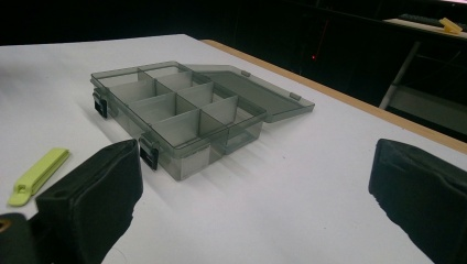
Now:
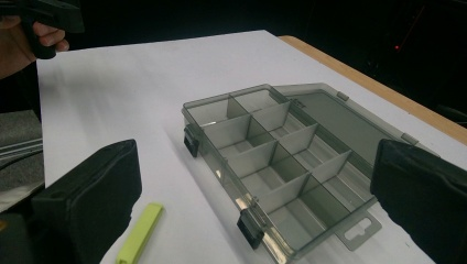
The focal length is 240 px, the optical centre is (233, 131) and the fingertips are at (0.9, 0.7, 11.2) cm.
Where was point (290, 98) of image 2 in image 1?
[197, 71]
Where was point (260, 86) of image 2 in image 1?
[168, 62]
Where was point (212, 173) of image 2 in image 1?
[121, 128]
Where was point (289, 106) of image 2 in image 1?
[192, 74]
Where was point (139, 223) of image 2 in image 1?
[40, 162]
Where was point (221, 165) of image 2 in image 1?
[125, 113]
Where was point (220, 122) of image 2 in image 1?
[126, 84]
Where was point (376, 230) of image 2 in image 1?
[251, 140]
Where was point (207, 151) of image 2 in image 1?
[115, 109]
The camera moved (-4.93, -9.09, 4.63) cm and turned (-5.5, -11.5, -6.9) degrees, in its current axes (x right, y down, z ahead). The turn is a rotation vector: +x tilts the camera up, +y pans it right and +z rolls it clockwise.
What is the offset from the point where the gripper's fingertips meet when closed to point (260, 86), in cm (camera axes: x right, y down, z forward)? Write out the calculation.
Same point in image 1: (168, 62)
Lens distortion: small
Corrected for the turn = (168, 62) rotated by (5.5, 11.5, 6.9) degrees = (226, 34)
Parallax in y = 34 − 86 = -52 px
Pixels from centre = 34 − 131 = -97 px
Depth = (focal length × move down − pixels from centre × move ahead) ÷ parallax = (240 × (-9.09) − (-97) × 4.63) ÷ (-52) = (-2181.6 − (-449.11)) ÷ (-52) = -1732.49 ÷ (-52) = 33.3 cm
Right of the camera = (x − centre x) × depth ÷ focal length = (260 − 233) × 33.3 ÷ 240 = 3.7 cm
Down from the camera = (y − centre y) × depth ÷ focal length = (86 − 131) × 33.3 ÷ 240 = -6.2 cm
From the fingertips = (right, down, depth) − fingertips = (3.7, -6.2, 33.3) − (0.9, 0.7, 11.2) = (2.8, -6.9, 22.1) cm
Would closing now pinch that exact spot? no
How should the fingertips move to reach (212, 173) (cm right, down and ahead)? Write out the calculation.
Same point in image 1: (121, 128)
Lens distortion: small
Corrected for the turn = (121, 128) rotated by (5.5, 11.5, 6.9) degrees = (177, 96)
Parallax in y = 96 − 173 = -77 px
Pixels from centre = 96 − 131 = -35 px
Depth = (focal length × move down − pixels from centre × move ahead) ÷ parallax = (240 × (-9.09) − (-35) × 4.63) ÷ (-77) = (-2181.6 − (-162.05)) ÷ (-77) = -2019.55 ÷ (-77) = 26.2 cm
Right of the camera = (x − centre x) × depth ÷ focal length = (212 − 233) × 26.2 ÷ 240 = -2.3 cm
Down from the camera = (y − centre y) × depth ÷ focal length = (173 − 131) × 26.2 ÷ 240 = 4.6 cm
From the fingertips = (right, down, depth) − fingertips = (-2.3, 4.6, 26.2) − (0.9, 0.7, 11.2) = (-3.2, 3.9, 15.0) cm
Would closing now pinch that exact spot? no
